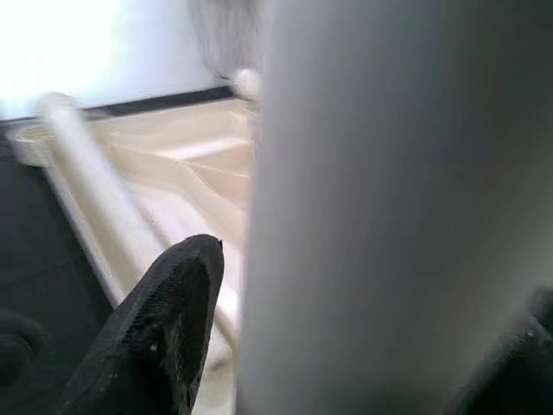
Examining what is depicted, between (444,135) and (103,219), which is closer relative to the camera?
(444,135)

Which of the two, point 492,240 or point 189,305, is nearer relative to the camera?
point 492,240

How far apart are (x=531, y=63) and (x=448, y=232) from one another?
2.1cm

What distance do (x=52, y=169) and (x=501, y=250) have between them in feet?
1.590

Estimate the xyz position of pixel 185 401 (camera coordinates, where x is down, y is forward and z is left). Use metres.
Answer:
(0.040, 0.070, 0.019)

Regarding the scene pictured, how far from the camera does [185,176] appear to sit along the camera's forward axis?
40.6cm

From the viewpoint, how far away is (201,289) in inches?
3.11

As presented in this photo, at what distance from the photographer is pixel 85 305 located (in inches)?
11.54

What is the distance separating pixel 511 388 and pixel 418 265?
0.113ft

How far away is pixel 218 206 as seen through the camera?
37.4 centimetres

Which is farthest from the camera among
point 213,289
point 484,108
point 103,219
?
point 103,219

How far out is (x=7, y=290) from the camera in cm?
30.0

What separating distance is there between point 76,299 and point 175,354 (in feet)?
0.935

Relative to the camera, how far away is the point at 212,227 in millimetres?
356

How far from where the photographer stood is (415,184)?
0.139 feet

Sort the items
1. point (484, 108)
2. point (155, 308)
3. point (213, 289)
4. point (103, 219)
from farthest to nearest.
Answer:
point (103, 219)
point (213, 289)
point (155, 308)
point (484, 108)

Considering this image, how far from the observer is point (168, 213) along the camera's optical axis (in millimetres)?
367

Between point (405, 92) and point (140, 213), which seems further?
point (140, 213)

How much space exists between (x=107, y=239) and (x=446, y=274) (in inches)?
13.21

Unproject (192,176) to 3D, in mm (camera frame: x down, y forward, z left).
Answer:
(-30, 404, 99)

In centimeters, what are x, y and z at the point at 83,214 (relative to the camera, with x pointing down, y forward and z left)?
(1.2, 35.3, 19.8)

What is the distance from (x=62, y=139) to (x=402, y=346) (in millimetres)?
468

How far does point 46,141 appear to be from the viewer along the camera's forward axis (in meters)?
0.446
